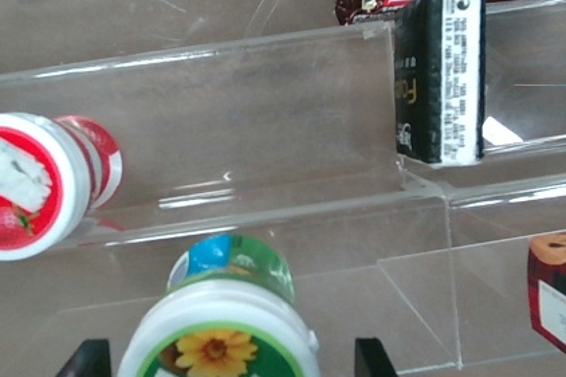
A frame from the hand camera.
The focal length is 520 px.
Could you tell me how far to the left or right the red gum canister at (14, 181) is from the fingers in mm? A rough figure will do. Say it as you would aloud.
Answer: Left eighty-one millimetres
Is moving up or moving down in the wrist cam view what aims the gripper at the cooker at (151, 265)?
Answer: Cooker not visible
